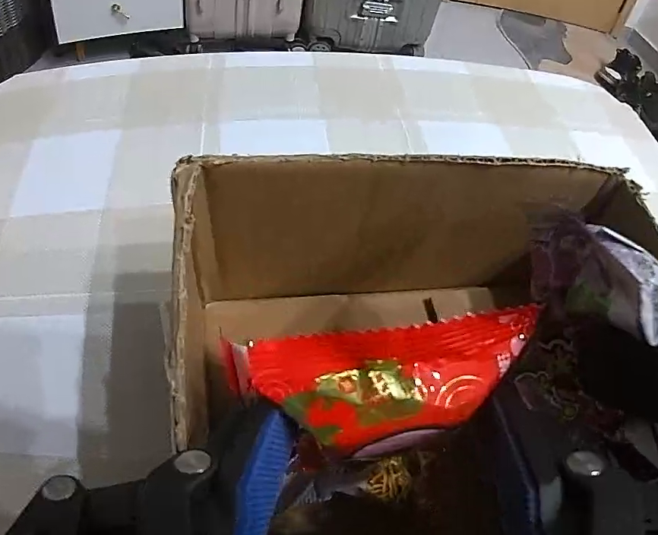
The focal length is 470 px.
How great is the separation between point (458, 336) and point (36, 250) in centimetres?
29.5

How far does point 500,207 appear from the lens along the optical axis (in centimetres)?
21.9

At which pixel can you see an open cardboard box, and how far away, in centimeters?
(404, 164), 19.3 centimeters

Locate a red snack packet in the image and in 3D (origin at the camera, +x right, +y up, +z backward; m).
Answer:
(389, 375), at (0.012, -0.023, -0.097)

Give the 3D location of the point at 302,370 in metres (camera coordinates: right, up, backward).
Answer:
(-0.006, -0.022, -0.098)

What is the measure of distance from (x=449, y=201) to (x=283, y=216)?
7.7 centimetres

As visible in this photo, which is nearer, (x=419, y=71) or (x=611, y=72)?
(x=419, y=71)

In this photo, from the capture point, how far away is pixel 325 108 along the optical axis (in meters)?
0.393

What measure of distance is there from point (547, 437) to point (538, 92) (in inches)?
18.27

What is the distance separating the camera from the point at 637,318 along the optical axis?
0.350 feet

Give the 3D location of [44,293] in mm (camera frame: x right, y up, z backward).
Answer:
(-186, -18, -264)

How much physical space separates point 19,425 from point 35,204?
6.55 inches

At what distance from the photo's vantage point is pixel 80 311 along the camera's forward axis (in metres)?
0.261

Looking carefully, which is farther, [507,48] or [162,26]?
[507,48]

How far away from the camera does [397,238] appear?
230 mm

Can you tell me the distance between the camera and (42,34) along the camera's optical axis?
1195mm

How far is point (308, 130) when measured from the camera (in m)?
0.373

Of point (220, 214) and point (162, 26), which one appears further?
point (162, 26)

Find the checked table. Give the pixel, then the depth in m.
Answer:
[23,232], 0.287 m

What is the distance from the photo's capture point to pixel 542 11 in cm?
183.3
